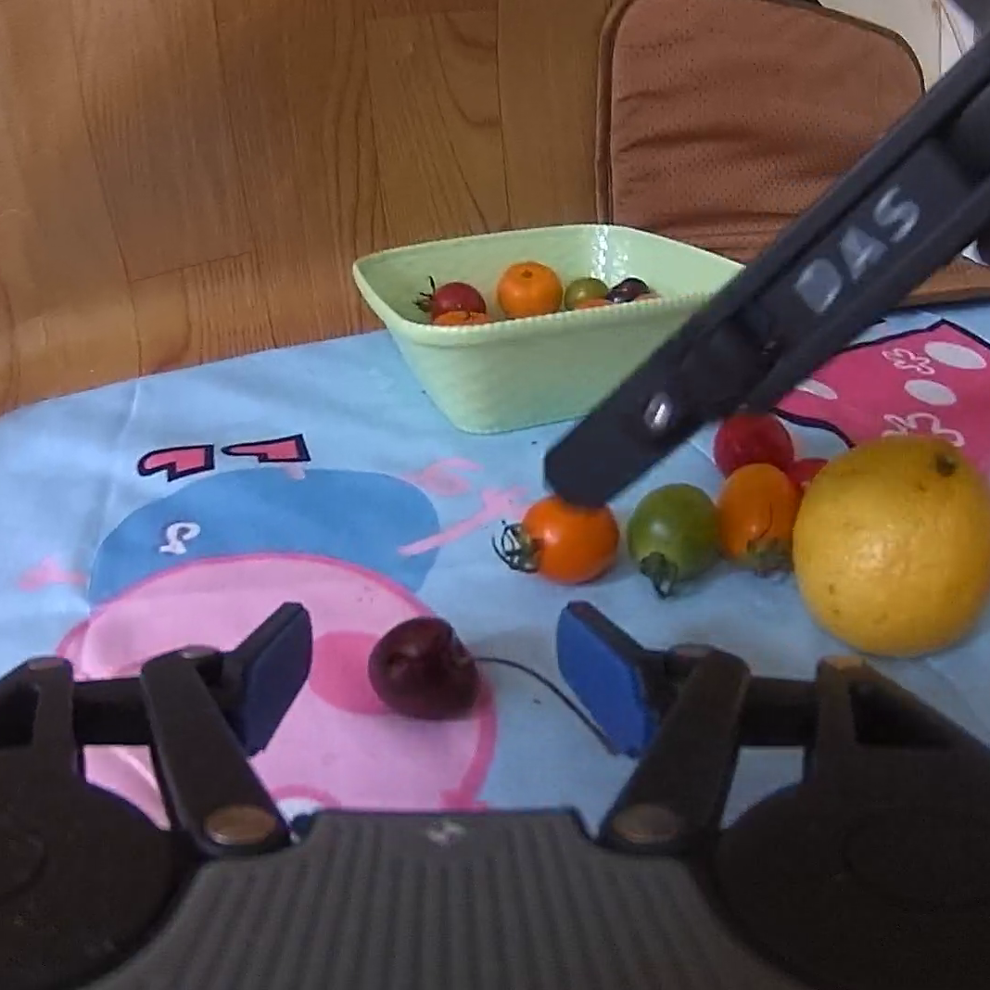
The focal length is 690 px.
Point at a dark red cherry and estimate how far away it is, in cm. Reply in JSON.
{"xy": [421, 667], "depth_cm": 16.5}
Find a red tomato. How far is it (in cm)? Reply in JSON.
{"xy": [751, 442], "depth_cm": 23.2}
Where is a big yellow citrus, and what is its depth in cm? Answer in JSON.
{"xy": [897, 547], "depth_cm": 14.7}
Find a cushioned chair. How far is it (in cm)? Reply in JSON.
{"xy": [751, 128], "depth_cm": 46.0}
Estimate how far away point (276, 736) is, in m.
0.170
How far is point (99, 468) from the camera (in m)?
0.302
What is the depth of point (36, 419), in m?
0.360
